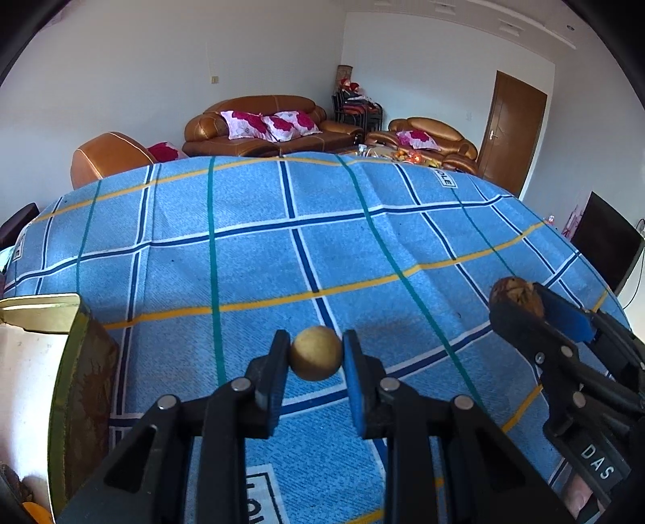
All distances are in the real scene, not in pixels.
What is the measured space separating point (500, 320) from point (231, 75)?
3044mm

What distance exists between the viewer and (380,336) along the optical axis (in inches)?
6.56

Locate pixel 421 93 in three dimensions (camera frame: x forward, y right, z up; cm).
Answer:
(277.4, 163.0, 281.5)

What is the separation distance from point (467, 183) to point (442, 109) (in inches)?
150.58

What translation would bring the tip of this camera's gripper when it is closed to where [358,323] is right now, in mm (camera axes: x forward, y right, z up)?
(43, 31, 1)

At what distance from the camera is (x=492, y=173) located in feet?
9.631

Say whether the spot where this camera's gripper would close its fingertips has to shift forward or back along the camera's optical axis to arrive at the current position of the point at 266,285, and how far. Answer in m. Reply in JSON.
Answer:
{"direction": "forward", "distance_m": 0.060}

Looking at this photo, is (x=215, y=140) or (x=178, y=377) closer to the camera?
(x=178, y=377)

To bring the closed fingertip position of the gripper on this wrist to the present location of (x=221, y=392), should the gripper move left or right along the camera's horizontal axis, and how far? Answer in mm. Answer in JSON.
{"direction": "left", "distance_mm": 31}

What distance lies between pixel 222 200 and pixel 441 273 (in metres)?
0.224

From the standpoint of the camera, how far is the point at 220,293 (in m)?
0.180

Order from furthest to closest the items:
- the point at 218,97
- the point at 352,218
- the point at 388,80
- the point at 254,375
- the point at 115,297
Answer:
the point at 388,80 → the point at 218,97 → the point at 352,218 → the point at 115,297 → the point at 254,375

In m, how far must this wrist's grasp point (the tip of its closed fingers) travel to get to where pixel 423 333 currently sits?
0.090

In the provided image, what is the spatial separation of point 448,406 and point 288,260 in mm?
170

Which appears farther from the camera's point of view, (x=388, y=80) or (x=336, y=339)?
(x=388, y=80)

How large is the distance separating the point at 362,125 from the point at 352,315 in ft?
12.336

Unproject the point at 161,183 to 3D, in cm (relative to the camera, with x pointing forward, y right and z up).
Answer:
(21.6, -16.6, 10.0)

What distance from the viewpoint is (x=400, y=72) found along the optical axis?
106.79 inches

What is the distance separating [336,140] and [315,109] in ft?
2.701

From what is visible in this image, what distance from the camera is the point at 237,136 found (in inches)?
72.49

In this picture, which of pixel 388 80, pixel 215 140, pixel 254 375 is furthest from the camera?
pixel 388 80

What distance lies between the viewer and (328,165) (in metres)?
0.264

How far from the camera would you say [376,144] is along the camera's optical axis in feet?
8.736

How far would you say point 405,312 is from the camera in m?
0.184

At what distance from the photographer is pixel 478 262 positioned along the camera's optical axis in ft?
0.768

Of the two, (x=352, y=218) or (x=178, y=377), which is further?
(x=352, y=218)

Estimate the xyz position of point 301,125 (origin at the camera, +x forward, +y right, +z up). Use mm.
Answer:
(2370, -153, 1674)
